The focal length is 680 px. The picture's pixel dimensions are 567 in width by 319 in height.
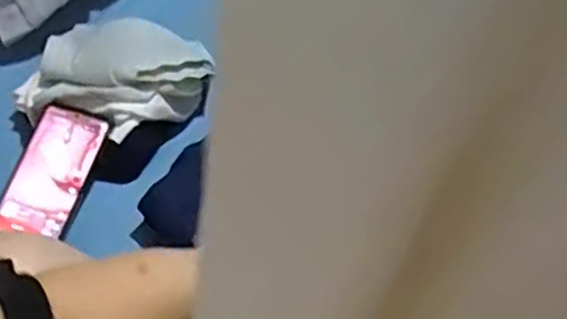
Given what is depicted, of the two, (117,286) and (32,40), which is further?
(32,40)

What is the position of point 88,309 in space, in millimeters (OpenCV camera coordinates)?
(-86, 67, 300)

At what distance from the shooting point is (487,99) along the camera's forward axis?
0.438 ft

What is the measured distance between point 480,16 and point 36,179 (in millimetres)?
650

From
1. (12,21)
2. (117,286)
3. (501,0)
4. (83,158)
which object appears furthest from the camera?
(12,21)

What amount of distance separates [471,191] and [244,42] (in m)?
0.057

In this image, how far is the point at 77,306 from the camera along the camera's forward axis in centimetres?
30.3

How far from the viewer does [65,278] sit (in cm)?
31.8

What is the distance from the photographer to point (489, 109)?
0.135 meters

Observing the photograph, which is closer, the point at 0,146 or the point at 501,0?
the point at 501,0

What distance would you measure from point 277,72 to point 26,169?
0.630 m

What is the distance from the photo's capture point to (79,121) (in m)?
0.709

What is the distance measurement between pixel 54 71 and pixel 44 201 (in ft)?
0.466

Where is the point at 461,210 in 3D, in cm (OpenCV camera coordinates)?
(3.8, 1.1, 14.7)

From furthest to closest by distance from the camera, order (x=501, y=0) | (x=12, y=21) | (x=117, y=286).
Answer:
(x=12, y=21) → (x=117, y=286) → (x=501, y=0)

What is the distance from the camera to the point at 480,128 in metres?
0.137

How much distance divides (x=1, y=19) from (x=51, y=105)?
0.162 m

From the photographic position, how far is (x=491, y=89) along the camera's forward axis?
13.2 cm

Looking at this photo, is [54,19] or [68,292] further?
[54,19]

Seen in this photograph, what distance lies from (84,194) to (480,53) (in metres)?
0.615

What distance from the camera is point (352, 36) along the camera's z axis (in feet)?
0.422

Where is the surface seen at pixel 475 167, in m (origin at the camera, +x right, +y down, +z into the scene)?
(0.040, 0.002, 0.142)

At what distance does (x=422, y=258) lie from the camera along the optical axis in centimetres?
15.3
